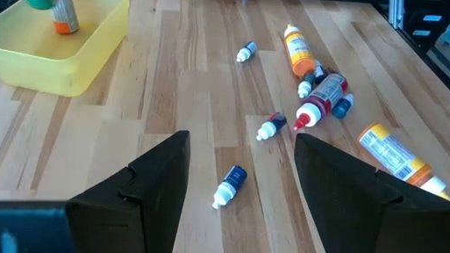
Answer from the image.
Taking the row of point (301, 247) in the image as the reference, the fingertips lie above it.
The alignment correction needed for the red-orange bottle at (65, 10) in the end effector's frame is 25.0 centimetres left and 3.2 centimetres up.
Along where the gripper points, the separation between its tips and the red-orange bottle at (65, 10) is 35.1 centimetres.
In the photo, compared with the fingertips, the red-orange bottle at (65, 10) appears higher.
